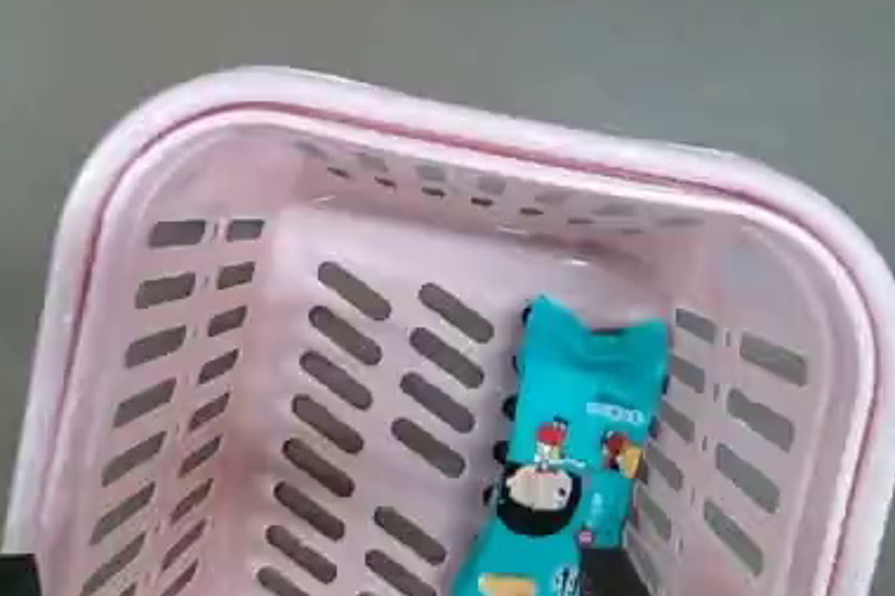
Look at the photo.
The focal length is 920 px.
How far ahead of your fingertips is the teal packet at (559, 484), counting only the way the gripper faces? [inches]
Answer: 6 in.
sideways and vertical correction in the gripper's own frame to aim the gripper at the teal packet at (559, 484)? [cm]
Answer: Right by 8 cm / down by 5 cm.
